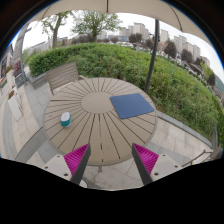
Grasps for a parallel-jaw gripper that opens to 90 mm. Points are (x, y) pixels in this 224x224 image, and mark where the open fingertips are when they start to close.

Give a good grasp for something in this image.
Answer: [[59, 122], [73, 118]]

